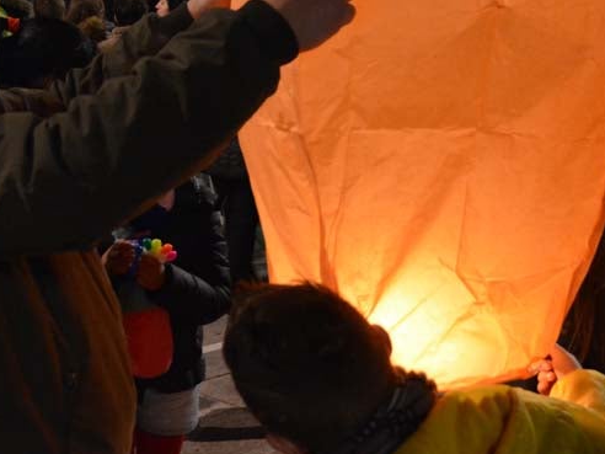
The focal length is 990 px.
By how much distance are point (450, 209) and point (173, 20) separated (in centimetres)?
84

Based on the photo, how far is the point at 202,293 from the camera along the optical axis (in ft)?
10.4

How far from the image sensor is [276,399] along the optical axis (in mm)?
1560

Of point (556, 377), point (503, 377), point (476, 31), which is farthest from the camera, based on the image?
point (556, 377)

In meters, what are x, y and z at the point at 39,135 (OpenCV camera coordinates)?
(-0.32, -0.11, 1.29)

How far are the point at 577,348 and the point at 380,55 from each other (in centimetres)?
141

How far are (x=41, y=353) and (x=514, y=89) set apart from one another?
804 millimetres

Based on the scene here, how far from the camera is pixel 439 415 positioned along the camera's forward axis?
5.16 feet

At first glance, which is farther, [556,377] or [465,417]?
[556,377]

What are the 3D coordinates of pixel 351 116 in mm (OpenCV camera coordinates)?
(69, -154, 1376)

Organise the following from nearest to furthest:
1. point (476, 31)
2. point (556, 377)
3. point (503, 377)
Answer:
point (476, 31) → point (503, 377) → point (556, 377)

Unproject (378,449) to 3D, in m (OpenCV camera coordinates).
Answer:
(0.12, 0.35, 1.55)

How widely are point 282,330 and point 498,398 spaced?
0.38m

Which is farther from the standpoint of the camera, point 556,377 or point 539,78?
point 556,377

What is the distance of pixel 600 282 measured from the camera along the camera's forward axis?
8.16 ft

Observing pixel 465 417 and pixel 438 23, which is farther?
pixel 465 417

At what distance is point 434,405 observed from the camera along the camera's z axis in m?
1.58

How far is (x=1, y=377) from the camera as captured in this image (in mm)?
1524

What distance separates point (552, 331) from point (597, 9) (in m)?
0.51

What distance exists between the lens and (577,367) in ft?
6.22

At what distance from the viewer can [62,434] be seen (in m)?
1.59

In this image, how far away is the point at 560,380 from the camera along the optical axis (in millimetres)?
1841

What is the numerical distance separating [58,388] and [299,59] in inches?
24.4
